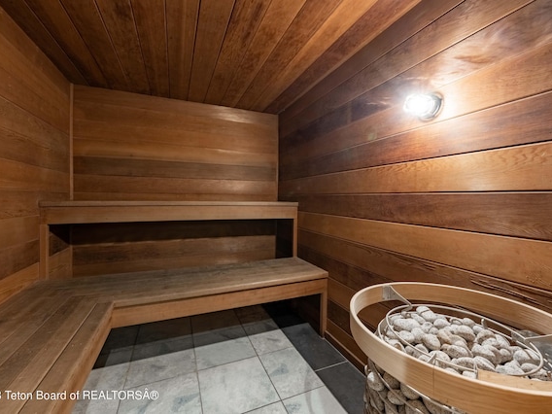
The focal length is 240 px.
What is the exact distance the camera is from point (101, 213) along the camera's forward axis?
1.63 m

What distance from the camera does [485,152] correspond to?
900mm

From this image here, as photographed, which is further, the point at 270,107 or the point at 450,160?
the point at 270,107

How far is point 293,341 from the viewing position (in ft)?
6.04

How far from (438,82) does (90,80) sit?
89.7 inches

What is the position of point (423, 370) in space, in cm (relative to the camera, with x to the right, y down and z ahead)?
(30, 34, 50)

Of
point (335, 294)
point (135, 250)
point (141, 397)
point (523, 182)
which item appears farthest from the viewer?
point (135, 250)

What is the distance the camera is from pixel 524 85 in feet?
2.63

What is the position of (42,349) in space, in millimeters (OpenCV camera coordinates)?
(-873, 532, 909)

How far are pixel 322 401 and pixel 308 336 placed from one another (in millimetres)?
600

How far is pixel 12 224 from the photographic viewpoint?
4.04 feet

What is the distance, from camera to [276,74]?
176 cm

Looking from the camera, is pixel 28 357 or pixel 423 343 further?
pixel 28 357

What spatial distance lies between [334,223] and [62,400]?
1528 millimetres

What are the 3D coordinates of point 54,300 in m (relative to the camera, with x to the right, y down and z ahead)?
(-1.17, 0.50, 1.28)

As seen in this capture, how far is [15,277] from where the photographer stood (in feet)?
4.20

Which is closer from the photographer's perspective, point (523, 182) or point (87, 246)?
point (523, 182)

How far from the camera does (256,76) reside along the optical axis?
5.85ft

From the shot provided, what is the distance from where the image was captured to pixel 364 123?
1.45m

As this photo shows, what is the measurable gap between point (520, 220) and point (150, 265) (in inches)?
93.1

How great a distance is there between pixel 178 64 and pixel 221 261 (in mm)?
1646

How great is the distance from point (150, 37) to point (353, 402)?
7.52ft

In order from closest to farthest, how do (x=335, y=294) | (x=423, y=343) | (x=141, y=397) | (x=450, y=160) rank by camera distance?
(x=423, y=343) < (x=450, y=160) < (x=141, y=397) < (x=335, y=294)
